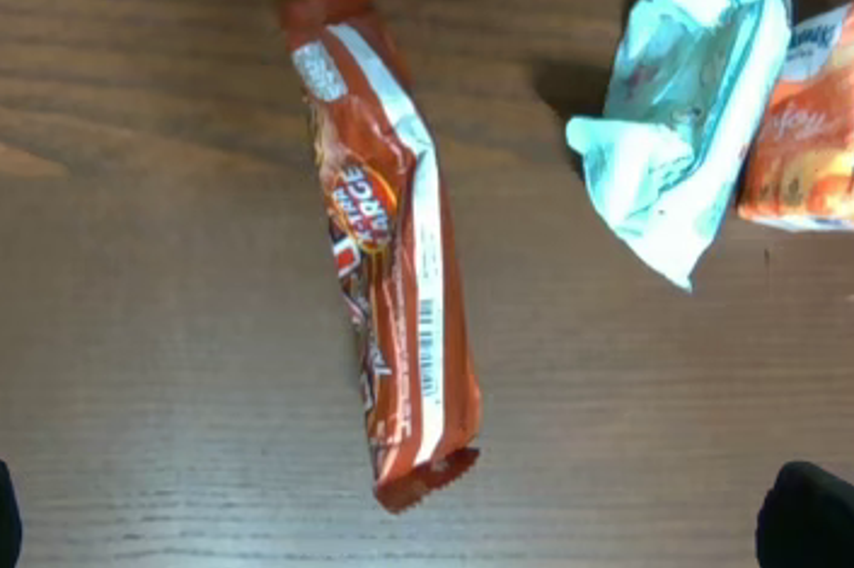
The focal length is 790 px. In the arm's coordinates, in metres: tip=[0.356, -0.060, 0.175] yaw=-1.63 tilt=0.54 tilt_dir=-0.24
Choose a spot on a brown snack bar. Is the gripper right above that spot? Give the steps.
Brown snack bar: pixel (373, 153)
Where the gripper would land: (325, 363)
Gap right in the image ≈ 0.014 m
Gap up in the image ≈ 0.071 m
Image right, in the arm's axes = (cos(yaw), sin(yaw)) = (cos(-1.63), sin(-1.63)) = (-0.059, -0.998)
Image up, in the arm's axes = (-sin(yaw), cos(yaw)) = (0.998, -0.059)
Move = gap right × image right + gap up × image up = 0.014 × (-0.059, -0.998) + 0.071 × (0.998, -0.059) = (0.070, -0.018) m
Goal = tip + move = (0.356, -0.060) + (0.070, -0.018) = (0.426, -0.078) m
Distance to move = √(0.070² + (-0.018)²) = 0.072 m
Lined up (within 0.02 m)? 0.072 ≥ 0.02, so no
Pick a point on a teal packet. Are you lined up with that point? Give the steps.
Teal packet: pixel (707, 27)
Where the gripper would land: (325, 363)
Gap right in the image ≈ 0.123 m
Gap up in the image ≈ 0.113 m
Image right, in the arm's axes = (cos(yaw), sin(yaw)) = (cos(-1.63), sin(-1.63)) = (-0.059, -0.998)
Image up, in the arm's axes = (-sin(yaw), cos(yaw)) = (0.998, -0.059)
Move = gap right × image right + gap up × image up = 0.123 × (-0.059, -0.998) + 0.113 × (0.998, -0.059) = (0.106, -0.129) m
Goal = tip + move = (0.356, -0.060) + (0.106, -0.129) = (0.462, -0.189) m
Distance to move = √(0.106² + (-0.129)²) = 0.167 m
Lined up (within 0.02 m)? 0.167 ≥ 0.02, so no
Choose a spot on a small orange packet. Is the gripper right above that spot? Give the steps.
Small orange packet: pixel (826, 170)
Where the gripper would land: (325, 363)
Gap right in the image ≈ 0.156 m
Gap up in the image ≈ 0.065 m
Image right, in the arm's axes = (cos(yaw), sin(yaw)) = (cos(-1.63), sin(-1.63)) = (-0.059, -0.998)
Image up, in the arm's axes = (-sin(yaw), cos(yaw)) = (0.998, -0.059)
Move = gap right × image right + gap up × image up = 0.156 × (-0.059, -0.998) + 0.065 × (0.998, -0.059) = (0.056, -0.160) m
Goal = tip + move = (0.356, -0.060) + (0.056, -0.160) = (0.412, -0.220) m
Distance to move = √(0.056² + (-0.160)²) = 0.170 m
Lined up (within 0.02 m)? 0.170 ≥ 0.02, so no
